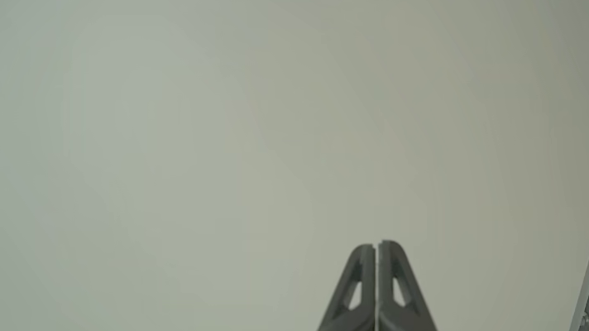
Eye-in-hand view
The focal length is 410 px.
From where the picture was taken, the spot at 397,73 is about 62.2 cm away.
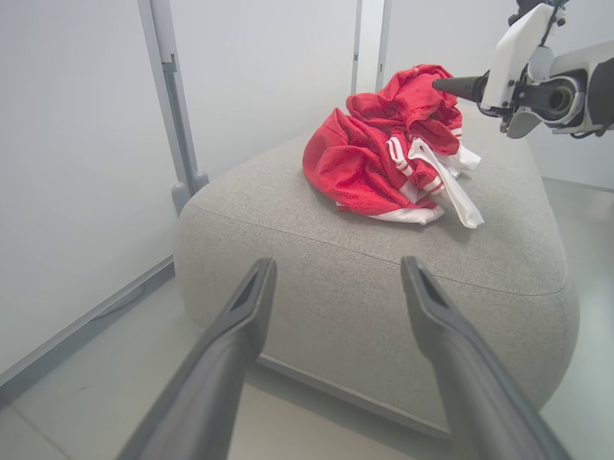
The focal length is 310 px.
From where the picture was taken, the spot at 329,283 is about 37.2 cm away.
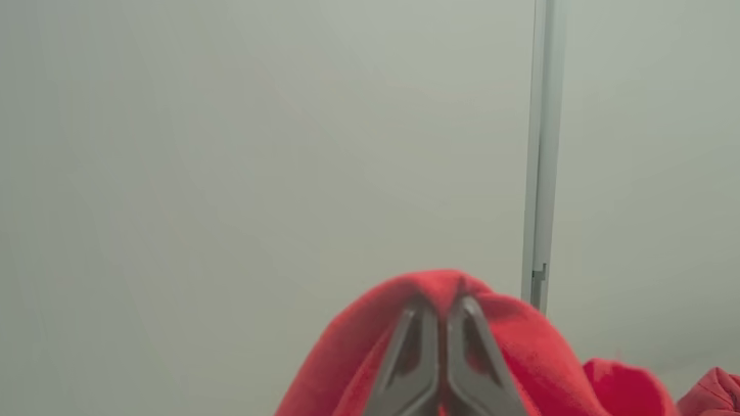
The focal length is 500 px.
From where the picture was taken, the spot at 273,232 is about 71.4 cm away.
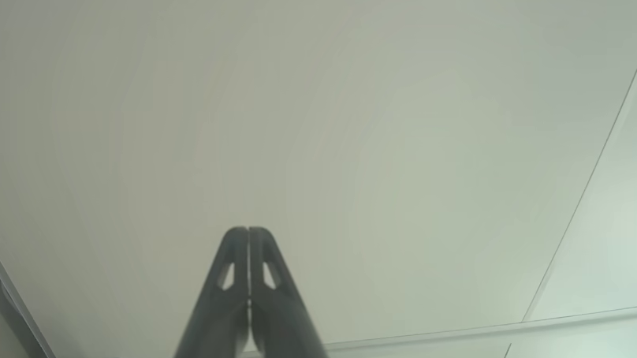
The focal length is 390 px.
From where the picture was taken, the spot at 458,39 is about 63.0 cm away.
